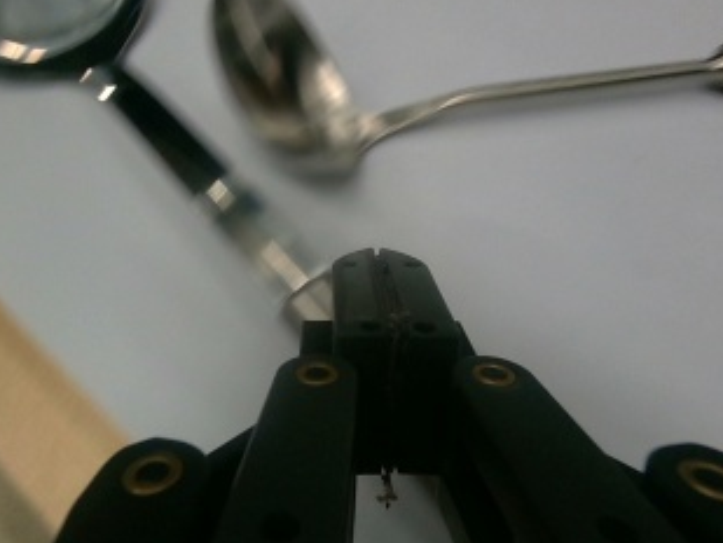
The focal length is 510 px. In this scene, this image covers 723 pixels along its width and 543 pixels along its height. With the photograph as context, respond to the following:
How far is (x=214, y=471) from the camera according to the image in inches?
2.44

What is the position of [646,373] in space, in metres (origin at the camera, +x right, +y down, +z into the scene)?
(0.085, 0.030, 0.158)

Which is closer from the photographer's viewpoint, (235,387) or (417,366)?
(417,366)

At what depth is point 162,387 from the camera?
0.148m

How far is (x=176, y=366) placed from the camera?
0.151 metres

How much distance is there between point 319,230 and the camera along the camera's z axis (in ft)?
0.582

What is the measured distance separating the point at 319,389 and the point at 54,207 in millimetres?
153

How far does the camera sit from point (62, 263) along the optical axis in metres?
0.164

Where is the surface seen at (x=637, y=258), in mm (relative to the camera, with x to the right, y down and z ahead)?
(91, -4, 176)

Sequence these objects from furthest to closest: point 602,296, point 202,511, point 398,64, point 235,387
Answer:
point 398,64
point 602,296
point 235,387
point 202,511

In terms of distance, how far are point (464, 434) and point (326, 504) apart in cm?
2.6

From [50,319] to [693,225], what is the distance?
0.218 meters

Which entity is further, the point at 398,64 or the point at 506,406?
the point at 398,64

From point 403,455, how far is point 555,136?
0.157m

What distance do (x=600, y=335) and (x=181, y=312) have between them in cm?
13.2

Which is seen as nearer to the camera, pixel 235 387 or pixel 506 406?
pixel 506 406

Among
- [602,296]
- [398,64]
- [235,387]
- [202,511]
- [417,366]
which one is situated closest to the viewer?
[202,511]

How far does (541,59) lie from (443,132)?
5.7cm

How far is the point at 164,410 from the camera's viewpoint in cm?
14.5

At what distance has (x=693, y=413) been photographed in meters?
0.153

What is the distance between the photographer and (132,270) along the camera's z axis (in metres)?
0.163

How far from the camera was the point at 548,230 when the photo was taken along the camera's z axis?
0.180m

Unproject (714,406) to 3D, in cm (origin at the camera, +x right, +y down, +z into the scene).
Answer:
(10.2, 3.9, 15.4)
